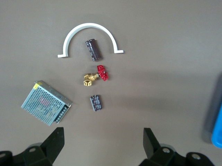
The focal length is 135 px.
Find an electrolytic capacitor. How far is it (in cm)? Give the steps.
Location: (93, 50)
Edges: (89, 40), (97, 60)
Size in pixels = sqrt((97 - 89)**2 + (60 - 40)**2) = 22 px
Actual size ~ 6.2 cm
Depth = focal length * actual size / size in pixels = 135 * 6.2 / 22 = 38.0 cm
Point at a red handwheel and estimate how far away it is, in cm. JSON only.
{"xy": [102, 73], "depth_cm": 39.4}
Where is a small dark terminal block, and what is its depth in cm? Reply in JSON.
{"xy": [96, 102], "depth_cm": 43.1}
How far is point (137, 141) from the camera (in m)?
0.48
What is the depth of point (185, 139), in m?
0.47
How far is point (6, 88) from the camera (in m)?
0.46
